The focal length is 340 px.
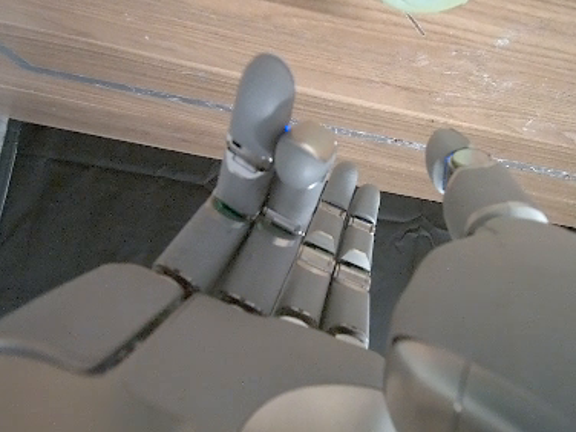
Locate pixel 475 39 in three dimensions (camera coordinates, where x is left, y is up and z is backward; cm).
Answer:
(-12.0, 10.4, -21.2)

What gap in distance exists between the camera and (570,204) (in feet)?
1.619

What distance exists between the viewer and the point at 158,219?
64.8cm

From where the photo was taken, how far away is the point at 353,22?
22.5 centimetres

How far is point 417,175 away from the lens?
50.7 centimetres

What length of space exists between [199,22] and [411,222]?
50.5 cm

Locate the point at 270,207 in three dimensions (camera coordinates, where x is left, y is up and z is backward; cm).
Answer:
(0.5, 0.2, -11.2)

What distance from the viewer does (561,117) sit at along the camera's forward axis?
0.273 meters

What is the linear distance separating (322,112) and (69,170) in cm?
52.5

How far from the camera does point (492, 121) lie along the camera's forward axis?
12.06 inches

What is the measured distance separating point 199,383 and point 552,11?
0.782 ft

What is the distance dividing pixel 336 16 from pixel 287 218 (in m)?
0.167

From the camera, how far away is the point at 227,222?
10.5 centimetres

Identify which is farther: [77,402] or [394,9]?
[394,9]

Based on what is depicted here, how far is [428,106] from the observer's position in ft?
0.999

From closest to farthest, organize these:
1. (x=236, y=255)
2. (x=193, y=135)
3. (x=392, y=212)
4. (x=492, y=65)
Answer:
(x=236, y=255) < (x=492, y=65) < (x=193, y=135) < (x=392, y=212)

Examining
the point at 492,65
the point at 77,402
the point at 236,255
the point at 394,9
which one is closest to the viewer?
the point at 77,402

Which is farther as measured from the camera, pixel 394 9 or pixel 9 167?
pixel 9 167

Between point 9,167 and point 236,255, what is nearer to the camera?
point 236,255

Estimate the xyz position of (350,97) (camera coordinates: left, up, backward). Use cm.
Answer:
(-5.9, 10.1, -31.9)

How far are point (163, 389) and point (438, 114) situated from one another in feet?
1.068

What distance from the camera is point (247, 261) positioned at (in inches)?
4.00

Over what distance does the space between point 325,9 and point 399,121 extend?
15.9cm
